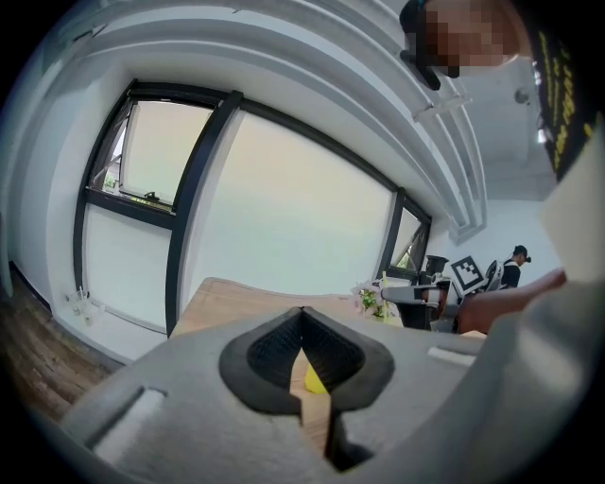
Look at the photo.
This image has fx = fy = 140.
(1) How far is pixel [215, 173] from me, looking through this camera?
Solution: 75.7 centimetres
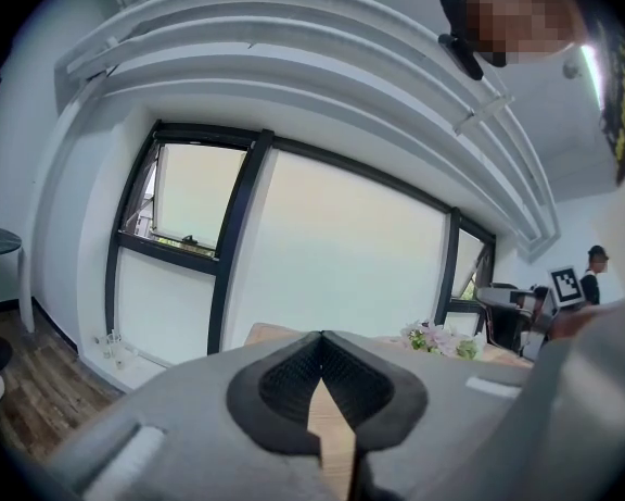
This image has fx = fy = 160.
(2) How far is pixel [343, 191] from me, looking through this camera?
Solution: 109.3 centimetres
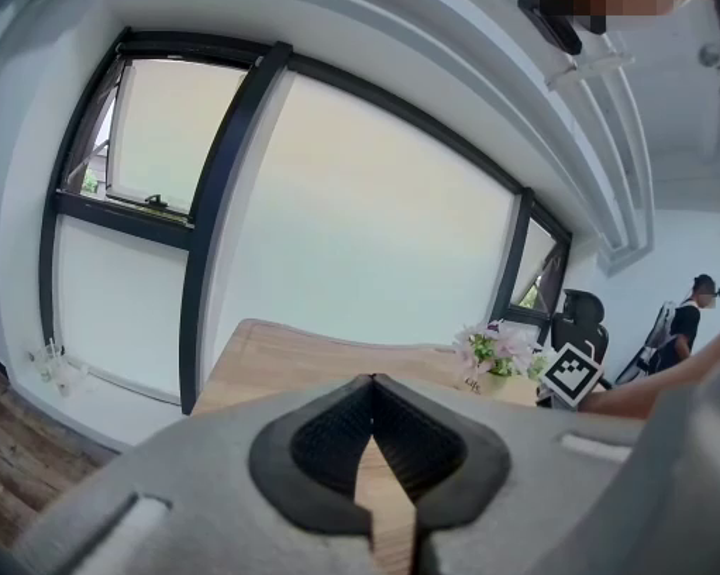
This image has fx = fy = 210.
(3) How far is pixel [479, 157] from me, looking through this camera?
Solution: 100.8 centimetres
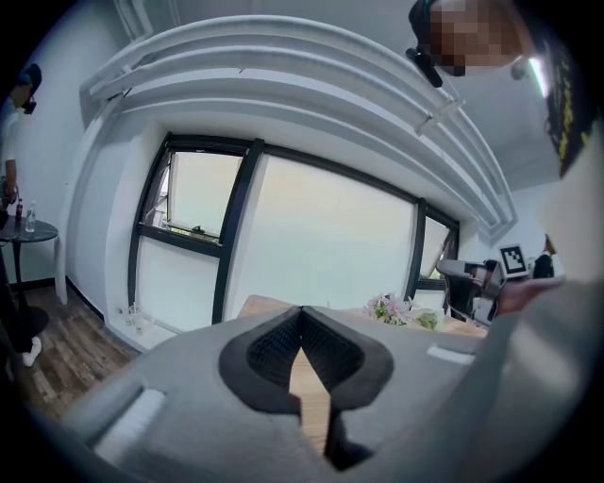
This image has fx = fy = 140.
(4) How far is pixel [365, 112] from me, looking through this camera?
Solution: 75.2 centimetres
